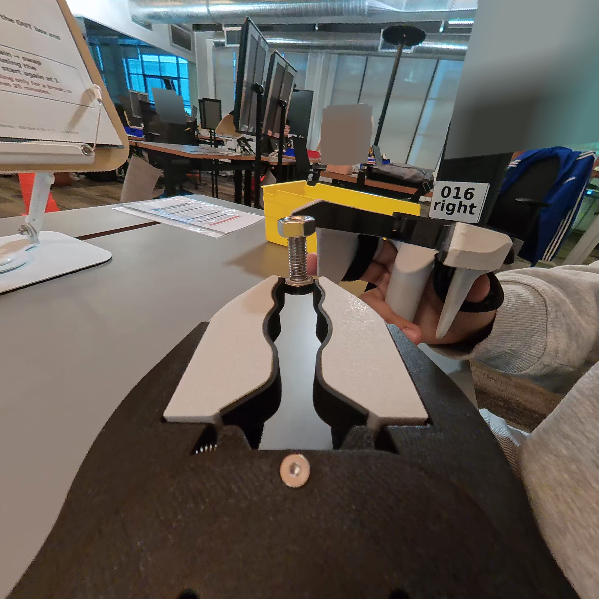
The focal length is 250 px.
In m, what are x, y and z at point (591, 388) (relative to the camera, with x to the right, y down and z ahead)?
(0.206, 0.063, 0.177)

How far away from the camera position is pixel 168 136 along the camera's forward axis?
296.4 centimetres

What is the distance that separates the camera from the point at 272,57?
3.551ft

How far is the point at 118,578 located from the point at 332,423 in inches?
2.09

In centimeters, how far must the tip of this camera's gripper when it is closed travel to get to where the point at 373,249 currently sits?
8.1

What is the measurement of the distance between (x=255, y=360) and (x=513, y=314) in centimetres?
24.2

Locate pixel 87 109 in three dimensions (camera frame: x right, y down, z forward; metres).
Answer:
(-0.250, -0.225, 0.297)

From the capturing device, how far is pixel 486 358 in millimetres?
235

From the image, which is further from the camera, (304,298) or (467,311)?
(304,298)

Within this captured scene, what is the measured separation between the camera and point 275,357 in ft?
0.26

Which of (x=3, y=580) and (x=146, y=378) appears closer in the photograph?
(x=146, y=378)

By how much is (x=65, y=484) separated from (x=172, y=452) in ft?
0.49

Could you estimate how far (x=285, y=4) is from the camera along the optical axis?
4.07 m

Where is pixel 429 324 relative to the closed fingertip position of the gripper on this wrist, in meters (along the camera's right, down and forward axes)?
(0.106, 0.029, 0.059)

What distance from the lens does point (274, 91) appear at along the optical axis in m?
1.19

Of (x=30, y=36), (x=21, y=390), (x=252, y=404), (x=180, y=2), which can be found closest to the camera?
(x=252, y=404)

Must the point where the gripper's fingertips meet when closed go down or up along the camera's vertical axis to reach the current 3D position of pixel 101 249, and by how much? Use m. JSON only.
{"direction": "up", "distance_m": 0.068}

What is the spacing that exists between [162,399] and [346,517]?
2.06 inches

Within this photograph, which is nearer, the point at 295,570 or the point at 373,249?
the point at 295,570

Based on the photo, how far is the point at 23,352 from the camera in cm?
21.1

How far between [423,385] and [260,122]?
125.5 centimetres

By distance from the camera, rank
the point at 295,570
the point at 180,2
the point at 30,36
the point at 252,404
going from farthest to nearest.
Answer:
the point at 180,2
the point at 30,36
the point at 252,404
the point at 295,570

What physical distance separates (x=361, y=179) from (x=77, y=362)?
5.514 feet

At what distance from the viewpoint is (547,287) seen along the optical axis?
0.735 feet

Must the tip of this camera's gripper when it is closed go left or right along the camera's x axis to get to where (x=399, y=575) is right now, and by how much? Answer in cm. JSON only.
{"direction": "right", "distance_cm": 1.7}

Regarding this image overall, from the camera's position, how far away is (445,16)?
3.54 meters

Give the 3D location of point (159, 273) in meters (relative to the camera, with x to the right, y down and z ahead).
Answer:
(-0.197, -0.036, 0.353)
